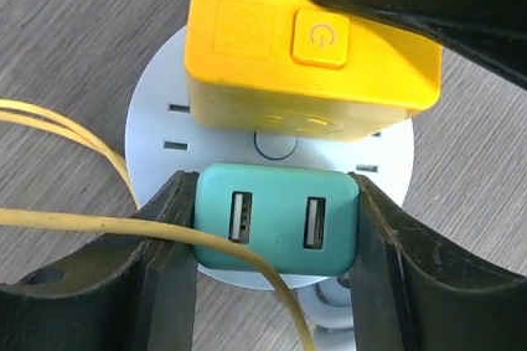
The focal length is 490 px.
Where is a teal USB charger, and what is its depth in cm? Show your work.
Location: (293, 216)
Endpoints: (272, 265), (279, 166)
Apparent size = sqrt((279 - 272)^2 + (265 - 166)^2) = 99 px
True size ≈ 2.3 cm
Distance from the camera = focal length * true size / apparent size = 490 * 2.3 / 99 = 11.4 cm
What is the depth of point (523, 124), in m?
0.223
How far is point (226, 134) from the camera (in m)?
0.160
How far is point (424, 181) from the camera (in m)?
0.213
